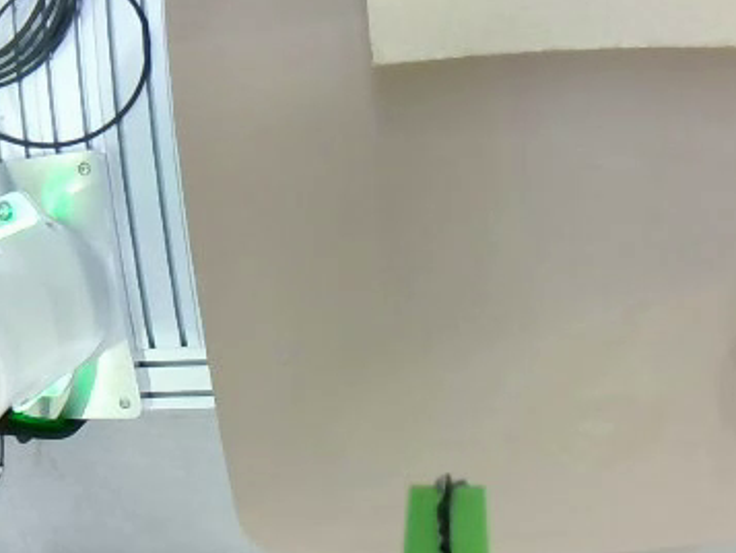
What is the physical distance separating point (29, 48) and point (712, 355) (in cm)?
57.2

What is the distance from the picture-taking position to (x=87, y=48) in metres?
0.558

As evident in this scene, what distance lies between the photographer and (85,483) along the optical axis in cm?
156.2

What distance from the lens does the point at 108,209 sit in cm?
58.7

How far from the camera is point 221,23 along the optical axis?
409 millimetres

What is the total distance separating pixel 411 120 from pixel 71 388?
401mm

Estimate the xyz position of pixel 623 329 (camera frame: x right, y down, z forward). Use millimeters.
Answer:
(161, 32, 446)

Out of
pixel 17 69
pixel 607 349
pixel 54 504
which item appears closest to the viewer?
pixel 607 349

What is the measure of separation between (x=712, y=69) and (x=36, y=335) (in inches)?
19.27

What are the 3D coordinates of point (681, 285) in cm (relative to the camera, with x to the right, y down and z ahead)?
(19.7, 0.4, 43.7)

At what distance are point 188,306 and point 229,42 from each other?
0.265 meters

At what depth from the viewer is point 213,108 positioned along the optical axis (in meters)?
0.423

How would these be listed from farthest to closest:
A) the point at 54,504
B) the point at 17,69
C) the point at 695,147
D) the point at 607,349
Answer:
the point at 54,504
the point at 17,69
the point at 607,349
the point at 695,147

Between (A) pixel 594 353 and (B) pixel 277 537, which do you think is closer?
(A) pixel 594 353

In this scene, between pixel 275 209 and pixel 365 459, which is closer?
pixel 275 209

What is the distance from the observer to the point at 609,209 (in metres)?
0.427

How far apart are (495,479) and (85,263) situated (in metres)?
0.367

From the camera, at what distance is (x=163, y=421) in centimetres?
151.0

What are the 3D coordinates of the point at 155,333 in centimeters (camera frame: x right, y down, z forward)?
(-18.4, 4.7, 62.0)

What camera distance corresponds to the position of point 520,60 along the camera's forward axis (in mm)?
406

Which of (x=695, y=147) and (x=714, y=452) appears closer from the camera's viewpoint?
(x=695, y=147)

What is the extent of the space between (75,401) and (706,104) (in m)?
0.560

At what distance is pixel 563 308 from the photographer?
1.461ft
